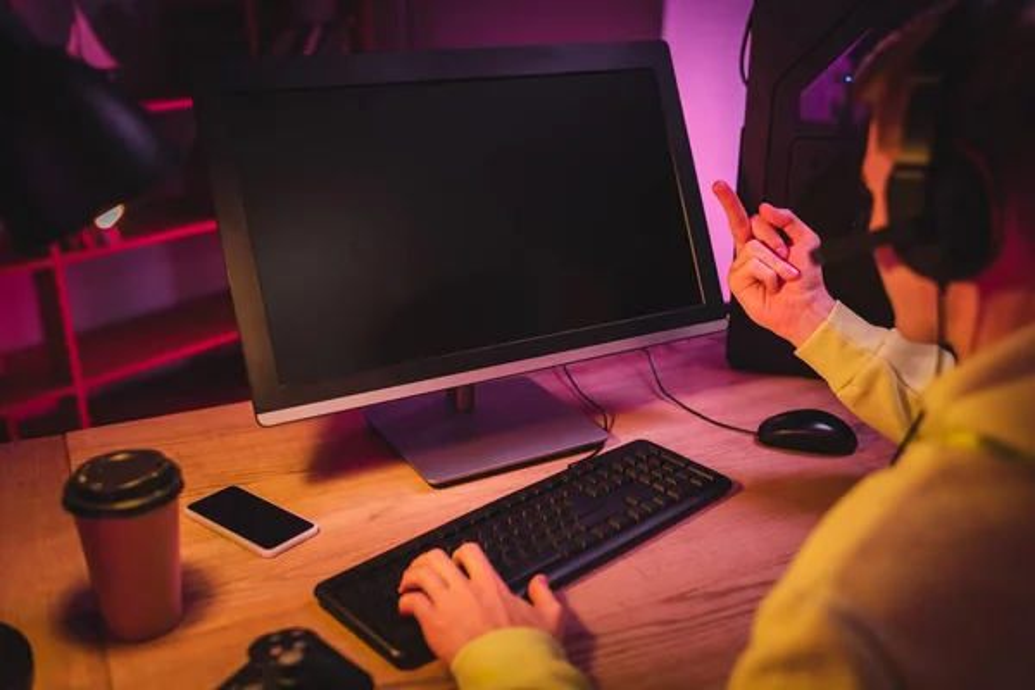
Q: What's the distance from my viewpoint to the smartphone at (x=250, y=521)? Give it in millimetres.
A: 1273
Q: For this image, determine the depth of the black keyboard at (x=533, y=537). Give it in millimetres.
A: 1229
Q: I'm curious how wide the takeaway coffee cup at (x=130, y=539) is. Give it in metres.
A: 0.075
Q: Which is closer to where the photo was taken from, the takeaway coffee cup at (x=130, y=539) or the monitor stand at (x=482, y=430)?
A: takeaway coffee cup
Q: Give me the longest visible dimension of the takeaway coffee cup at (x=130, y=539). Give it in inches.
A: 5.8
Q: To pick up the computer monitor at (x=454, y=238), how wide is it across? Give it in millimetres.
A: 462
